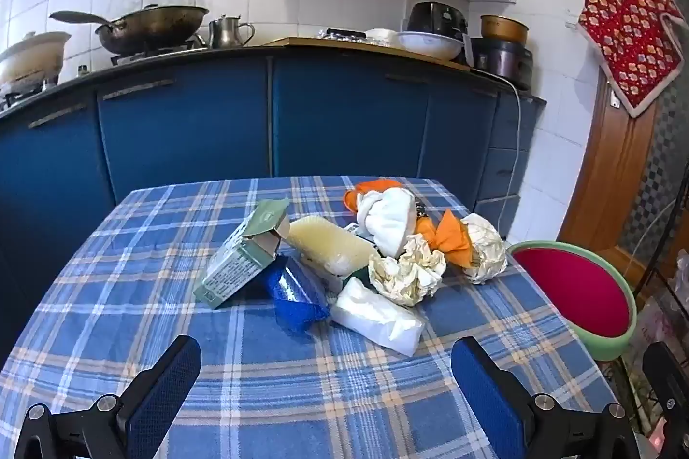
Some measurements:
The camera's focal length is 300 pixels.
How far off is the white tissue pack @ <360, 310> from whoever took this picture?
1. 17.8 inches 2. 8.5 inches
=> 2.
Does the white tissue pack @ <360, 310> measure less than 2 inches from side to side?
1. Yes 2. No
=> 1.
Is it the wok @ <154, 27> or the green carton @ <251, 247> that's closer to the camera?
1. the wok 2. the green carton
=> 2.
